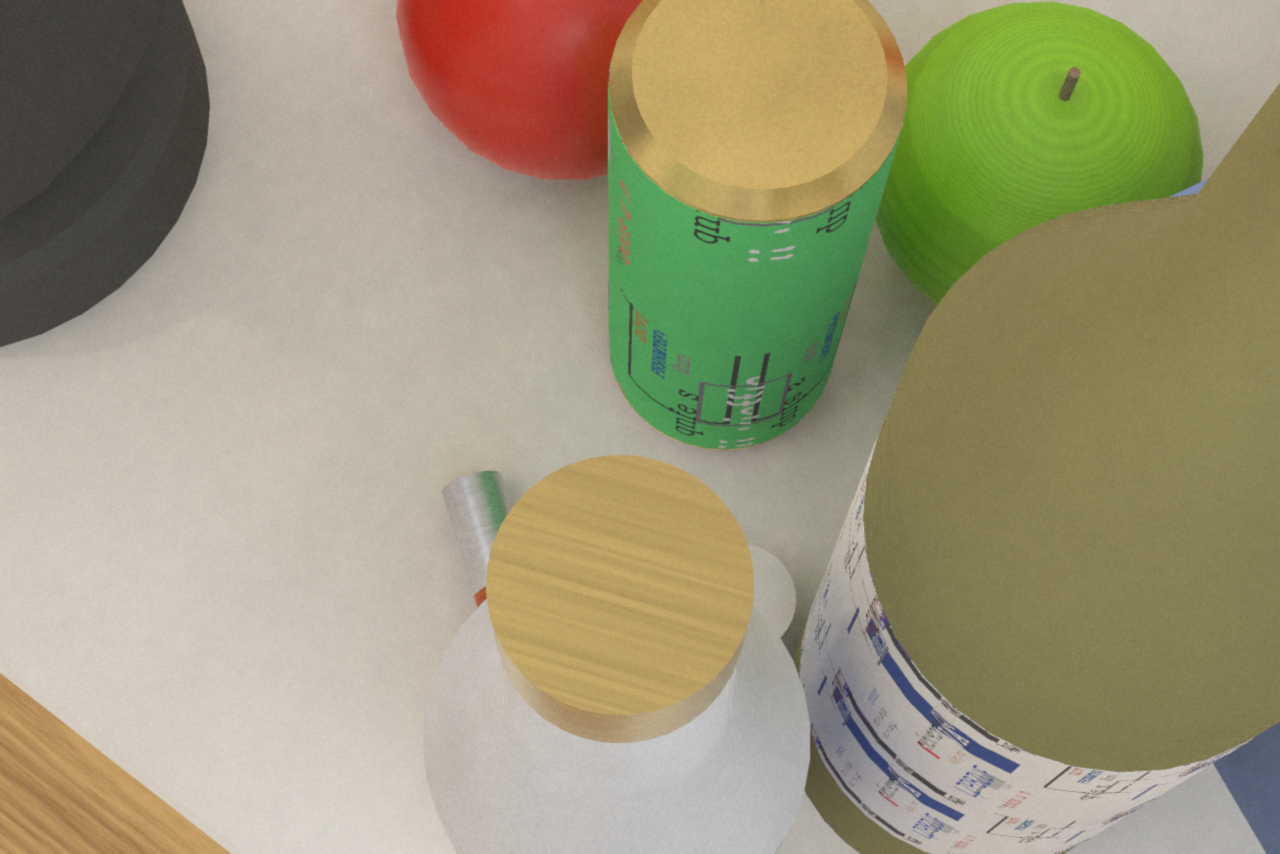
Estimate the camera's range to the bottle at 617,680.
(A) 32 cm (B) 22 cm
B
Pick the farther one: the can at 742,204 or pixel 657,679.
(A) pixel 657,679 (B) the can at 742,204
B
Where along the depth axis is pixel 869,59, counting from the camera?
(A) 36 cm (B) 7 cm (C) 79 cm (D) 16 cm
A
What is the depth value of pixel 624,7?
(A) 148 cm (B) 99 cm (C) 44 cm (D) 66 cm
C
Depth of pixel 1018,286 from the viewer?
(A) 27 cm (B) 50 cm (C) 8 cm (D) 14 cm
A
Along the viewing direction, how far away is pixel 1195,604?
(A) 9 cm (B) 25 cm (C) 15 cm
B
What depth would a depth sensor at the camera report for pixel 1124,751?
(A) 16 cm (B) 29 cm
B
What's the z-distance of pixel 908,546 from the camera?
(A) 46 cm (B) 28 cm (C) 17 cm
B
